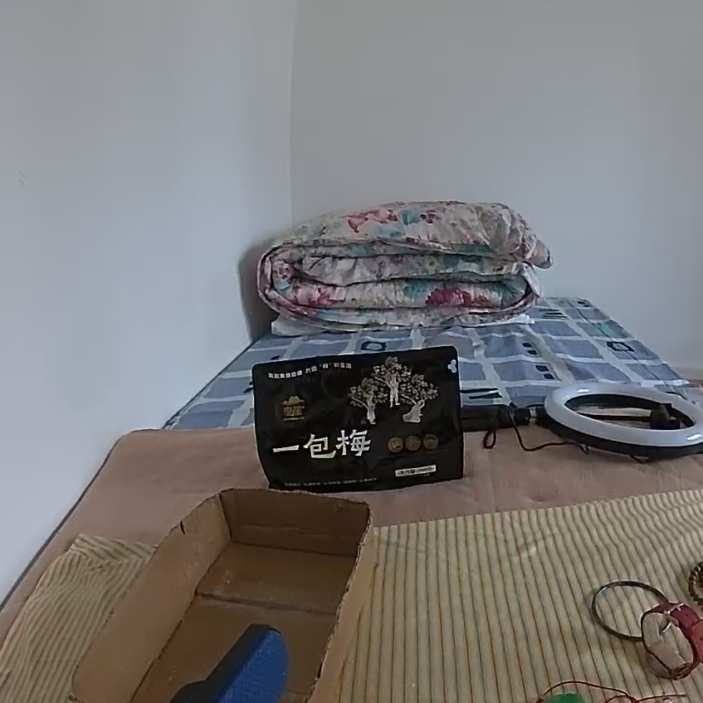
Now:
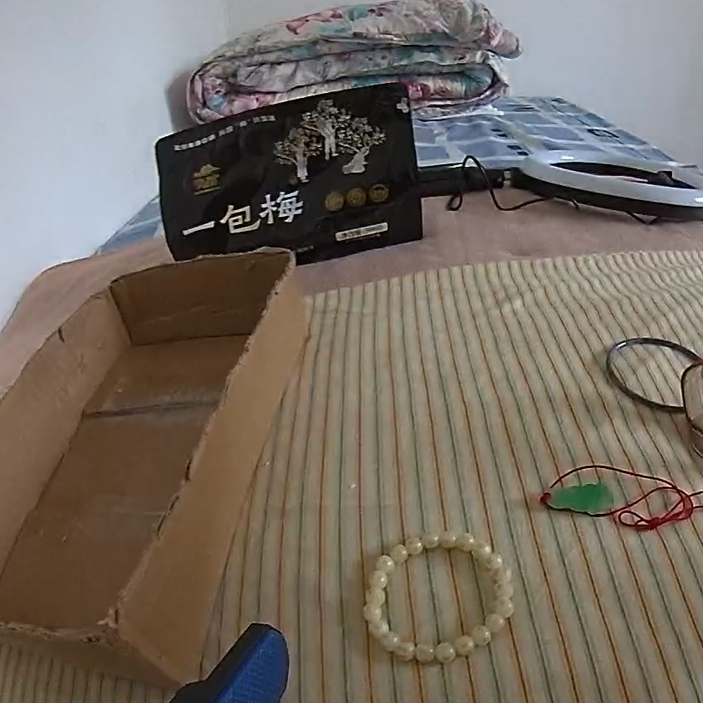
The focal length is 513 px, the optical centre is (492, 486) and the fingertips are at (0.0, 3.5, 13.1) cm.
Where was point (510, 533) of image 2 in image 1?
out of view
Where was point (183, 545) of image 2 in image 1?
out of view
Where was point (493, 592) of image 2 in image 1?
out of view
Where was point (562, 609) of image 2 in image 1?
out of view
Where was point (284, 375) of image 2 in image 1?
[362, 597]
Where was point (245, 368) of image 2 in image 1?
[347, 602]
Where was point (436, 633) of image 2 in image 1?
out of view
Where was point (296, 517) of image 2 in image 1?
[374, 701]
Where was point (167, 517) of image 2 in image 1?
[308, 700]
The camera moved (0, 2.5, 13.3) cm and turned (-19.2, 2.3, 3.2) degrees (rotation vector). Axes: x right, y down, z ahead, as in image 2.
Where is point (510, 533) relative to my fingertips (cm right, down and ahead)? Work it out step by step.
Same point in image 1: out of view, so can't triangulate
Depth by eye ≈ 22.4 cm
Right of the camera = (x − centre x) × depth ÷ focal length = (510 − 492) × 22.4 ÷ 513 = 0.8 cm
Down from the camera = (y − centre y) × depth ÷ focal length = (533 − 486) × 22.4 ÷ 513 = 2.1 cm
Offset = (right, down, depth) − fingertips = (0.8, 2.1, 22.4) − (0.0, 3.5, 13.1) = (0.8, -1.4, 9.3) cm
Between the fingers? no
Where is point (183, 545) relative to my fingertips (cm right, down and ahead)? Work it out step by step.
Same point in image 1: out of view, so can't triangulate
Depth by eye ≈ 16.3 cm
Right of the camera ≈ -11.4 cm
Down from the camera ≈ 2.2 cm
Offset = (right, down, depth) − fingertips = (-11.4, 2.2, 16.3) − (0.0, 3.5, 13.1) = (-11.4, -1.3, 3.2) cm
Between the fingers? no
